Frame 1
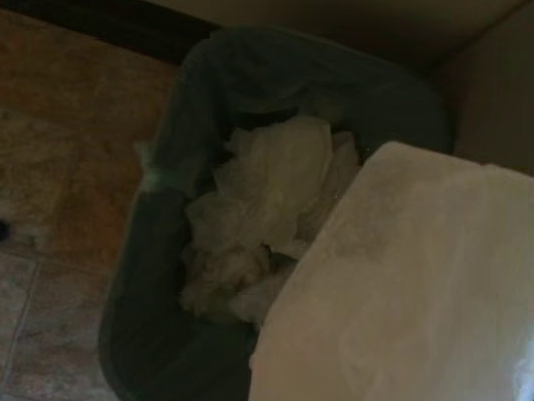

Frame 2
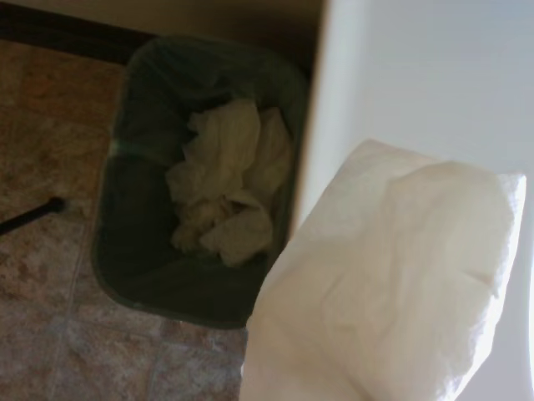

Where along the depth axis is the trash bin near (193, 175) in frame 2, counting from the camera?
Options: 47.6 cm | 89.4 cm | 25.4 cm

89.4 cm

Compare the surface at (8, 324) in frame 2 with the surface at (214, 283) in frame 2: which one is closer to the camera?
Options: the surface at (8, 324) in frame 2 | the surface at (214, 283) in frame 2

the surface at (214, 283) in frame 2

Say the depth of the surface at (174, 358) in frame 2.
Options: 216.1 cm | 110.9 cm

110.9 cm

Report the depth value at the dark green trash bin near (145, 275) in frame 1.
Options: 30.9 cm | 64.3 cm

64.3 cm

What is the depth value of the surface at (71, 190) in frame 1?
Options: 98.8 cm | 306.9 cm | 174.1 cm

98.8 cm

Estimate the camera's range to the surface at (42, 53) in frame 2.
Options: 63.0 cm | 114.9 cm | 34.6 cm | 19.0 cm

114.9 cm

